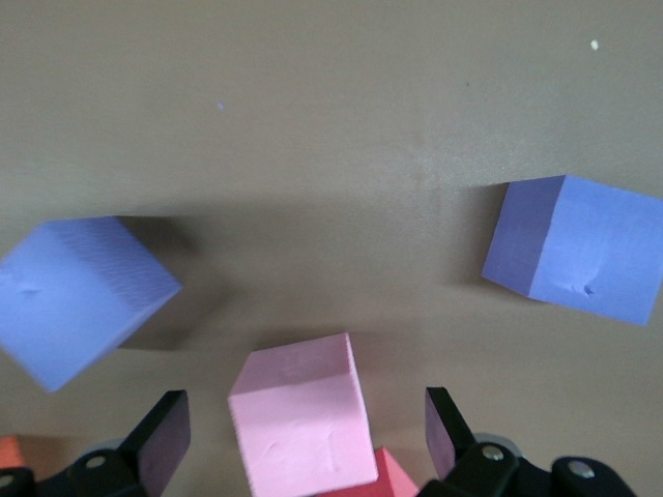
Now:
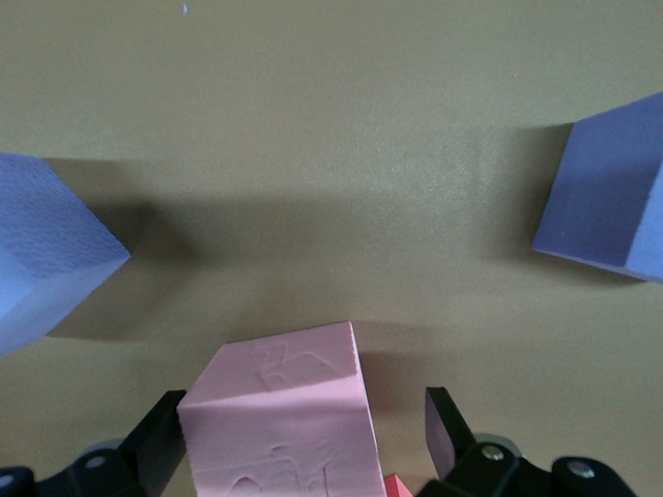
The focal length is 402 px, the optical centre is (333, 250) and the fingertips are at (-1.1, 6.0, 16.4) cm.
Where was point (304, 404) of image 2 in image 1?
[314, 394]
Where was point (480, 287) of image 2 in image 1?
[443, 304]
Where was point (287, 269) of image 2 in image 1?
[298, 294]
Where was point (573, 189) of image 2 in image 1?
[505, 235]
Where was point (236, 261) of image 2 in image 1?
[259, 287]
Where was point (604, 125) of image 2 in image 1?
[525, 191]
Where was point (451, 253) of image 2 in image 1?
[421, 280]
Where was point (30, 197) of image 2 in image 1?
[116, 250]
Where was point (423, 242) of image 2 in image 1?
[400, 273]
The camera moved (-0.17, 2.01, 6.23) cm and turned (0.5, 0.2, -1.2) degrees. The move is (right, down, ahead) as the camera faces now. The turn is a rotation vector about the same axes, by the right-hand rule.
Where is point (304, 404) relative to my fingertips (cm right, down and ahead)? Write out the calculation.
Same point in image 1: (314, 394)
Lens distortion: small
Corrected for the turn = (314, 394) rotated by (-0.5, -0.2, 1.2) degrees = (309, 398)
Disparity in y = 398 - 404 = -6 px, too small to triangulate
Depth by eye ≈ 12.9 cm
Right of the camera = (x - centre x) * depth / focal length = (304 - 333) * 12.9 / 402 = -0.9 cm
Down from the camera = (y - centre y) * depth / focal length = (404 - 250) * 12.9 / 402 = 4.9 cm
Offset = (right, down, depth) - fingertips = (-0.9, 4.9, 12.9) - (-1.1, 6.0, 16.4) = (0.2, -1.1, -3.5) cm
Between the fingers? maybe
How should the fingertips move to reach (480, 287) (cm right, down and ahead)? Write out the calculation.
Same point in image 1: (443, 304)
Lens distortion: small
Corrected for the turn = (443, 304) rotated by (-0.5, -0.2, 1.2) degrees = (440, 310)
Disparity in x = 440 - 480 = -40 px
Pixels from centre = 440 - 333 = 107 px
Depth = (focal length * move right - pixels from centre * move ahead) / disparity = (402 * (-0.17) - 107 * 6.23) / (-40) = (-68.34 - 666.61) / (-40) = -734.95 / (-40) = 18.4 cm
Right of the camera = (x - centre x) * depth / focal length = (480 - 333) * 18.4 / 402 = 6.7 cm
Down from the camera = (y - centre y) * depth / focal length = (287 - 250) * 18.4 / 402 = 1.7 cm
Offset = (right, down, depth) - fingertips = (6.7, 1.7, 18.4) - (-1.1, 6.0, 16.4) = (7.8, -4.3, 2.0) cm
Between the fingers? no
